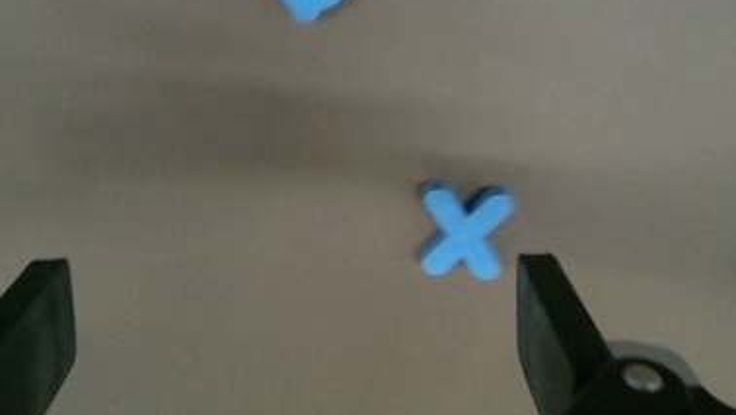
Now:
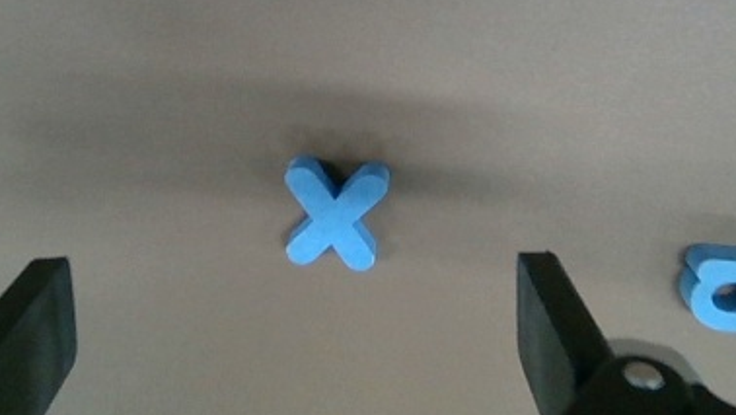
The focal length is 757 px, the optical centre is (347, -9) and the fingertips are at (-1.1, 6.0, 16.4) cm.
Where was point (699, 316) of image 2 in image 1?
out of view
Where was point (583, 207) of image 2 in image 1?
[673, 223]
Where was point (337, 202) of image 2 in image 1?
[468, 221]
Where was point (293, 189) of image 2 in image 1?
[429, 210]
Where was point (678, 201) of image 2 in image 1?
out of view
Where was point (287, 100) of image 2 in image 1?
[426, 133]
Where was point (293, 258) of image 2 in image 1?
[426, 270]
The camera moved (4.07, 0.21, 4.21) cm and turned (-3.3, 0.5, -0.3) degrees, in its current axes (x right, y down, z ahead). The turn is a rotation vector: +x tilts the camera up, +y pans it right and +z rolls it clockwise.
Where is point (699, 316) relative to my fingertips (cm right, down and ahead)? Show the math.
Match in image 1: out of view, so can't triangulate
Depth by eye ≈ 21.6 cm
Right of the camera ≈ 10.2 cm
Down from the camera ≈ 9.4 cm
From the fingertips = (right, down, depth) − fingertips = (10.2, 9.4, 21.6) − (-1.1, 6.0, 16.4) = (11.3, 3.4, 5.2) cm
Between the fingers? no
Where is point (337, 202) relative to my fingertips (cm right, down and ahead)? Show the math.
Match in image 1: (468, 221)
Lens distortion: small
Without the rotation = (468, 221) rotated by (3.3, -0.5, 0.3) degrees = (458, 174)
Parallax in x = 458 − 337 = 121 px
Pixels from centre = 458 − 347 = 111 px
Depth = (focal length × move right − pixels from centre × move ahead) / parallax = (757 × 4.07 − 111 × 4.21) / 121 = (3080.99 − 467.31) / 121 = 2613.68 / 121 = 21.6 cm
Right of the camera = (x − centre x) × depth / focal length = (337 − 347) × 21.6 / 757 = -0.3 cm
Down from the camera = (y − centre y) × depth / focal length = (202 − (-9)) × 21.6 / 757 = 6.0 cm
From the fingertips = (right, down, depth) − fingertips = (-0.3, 6.0, 21.6) − (-1.1, 6.0, 16.4) = (0.8, 0.0, 5.2) cm
Between the fingers? no
